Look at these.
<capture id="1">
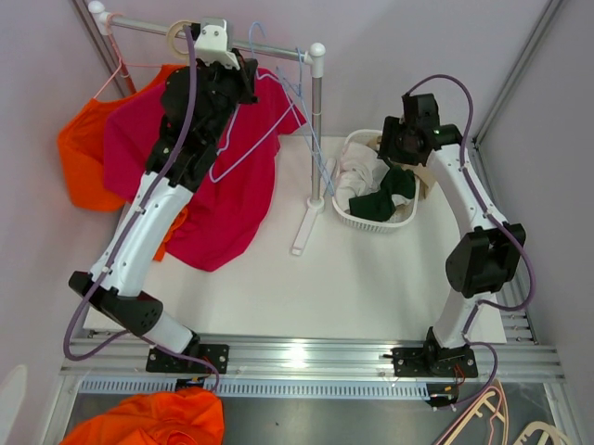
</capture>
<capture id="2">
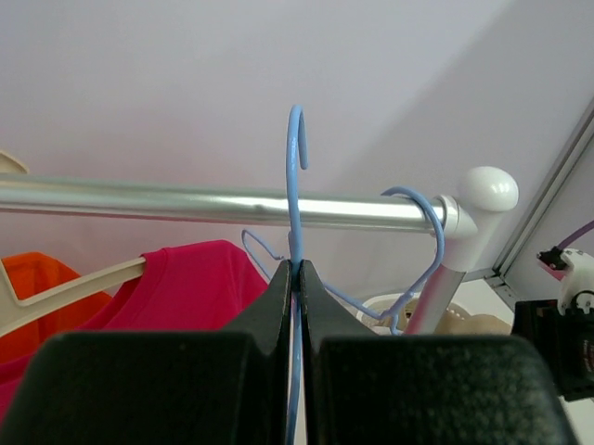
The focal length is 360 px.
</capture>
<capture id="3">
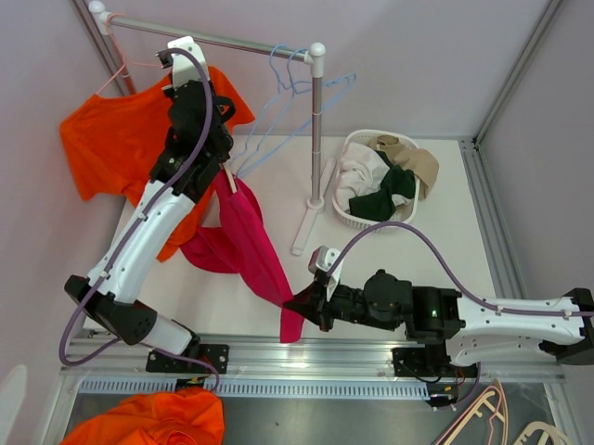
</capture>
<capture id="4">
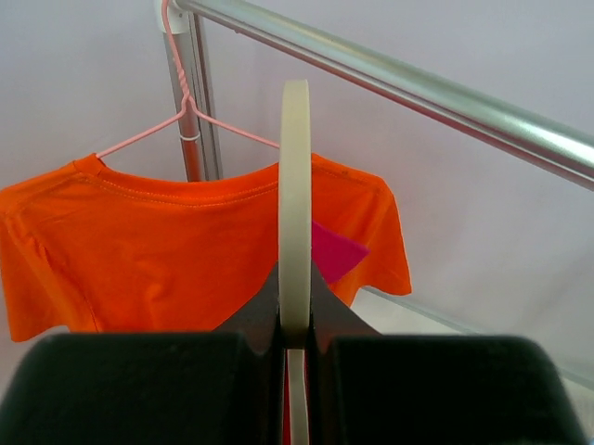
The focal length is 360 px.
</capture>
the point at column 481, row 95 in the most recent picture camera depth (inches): 7
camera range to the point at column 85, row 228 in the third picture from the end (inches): 20
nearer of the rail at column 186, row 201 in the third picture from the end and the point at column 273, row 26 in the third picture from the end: rail at column 186, row 201 in the third picture from the end
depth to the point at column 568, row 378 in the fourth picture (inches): 24
